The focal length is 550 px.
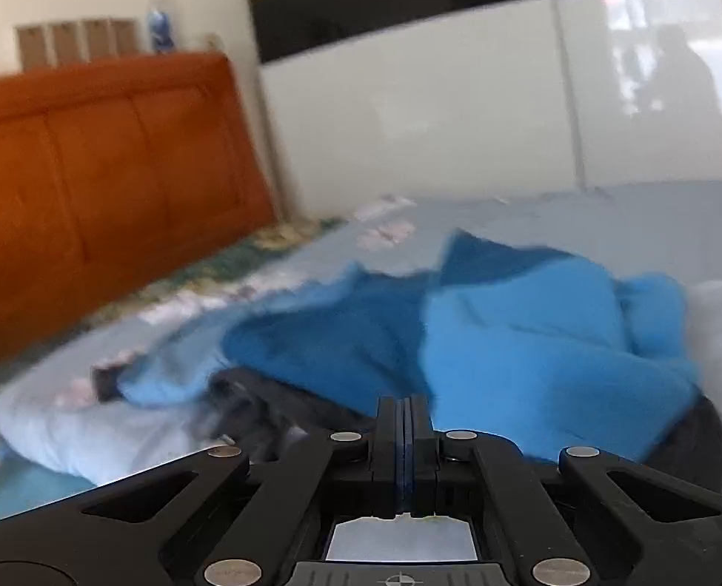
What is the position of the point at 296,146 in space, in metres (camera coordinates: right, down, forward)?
(-0.234, -0.521, 1.933)

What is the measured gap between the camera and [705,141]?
1.235 meters

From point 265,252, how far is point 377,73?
725 millimetres

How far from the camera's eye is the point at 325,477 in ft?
0.286

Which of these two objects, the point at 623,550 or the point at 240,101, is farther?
the point at 240,101

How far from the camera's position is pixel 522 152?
1526 mm

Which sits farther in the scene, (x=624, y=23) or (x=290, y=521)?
(x=624, y=23)

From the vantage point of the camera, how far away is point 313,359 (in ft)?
1.445

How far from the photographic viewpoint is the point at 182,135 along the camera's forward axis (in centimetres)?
148.4

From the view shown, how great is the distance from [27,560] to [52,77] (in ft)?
4.752

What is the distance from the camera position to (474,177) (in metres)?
1.629

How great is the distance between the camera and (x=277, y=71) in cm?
187.9

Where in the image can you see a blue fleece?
(546, 354)

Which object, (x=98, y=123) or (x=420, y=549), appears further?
(x=98, y=123)

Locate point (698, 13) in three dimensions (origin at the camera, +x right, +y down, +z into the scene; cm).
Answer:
(87.4, -73.8, 112.2)

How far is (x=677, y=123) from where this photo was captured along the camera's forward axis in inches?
49.71

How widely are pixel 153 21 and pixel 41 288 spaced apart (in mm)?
947

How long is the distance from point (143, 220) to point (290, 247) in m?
0.397
